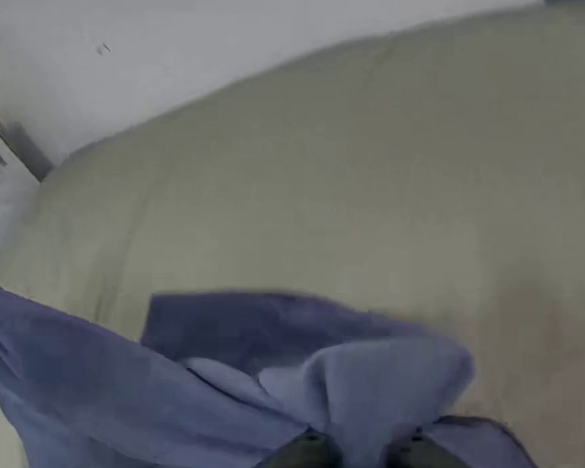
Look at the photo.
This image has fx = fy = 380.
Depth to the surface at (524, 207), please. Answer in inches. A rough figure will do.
13 in
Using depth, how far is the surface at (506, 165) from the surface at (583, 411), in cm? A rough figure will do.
27 cm
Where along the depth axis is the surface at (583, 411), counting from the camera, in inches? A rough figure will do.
8 in
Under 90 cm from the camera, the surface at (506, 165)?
Yep
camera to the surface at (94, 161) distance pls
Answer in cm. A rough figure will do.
107 cm
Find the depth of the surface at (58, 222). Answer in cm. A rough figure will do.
89 cm
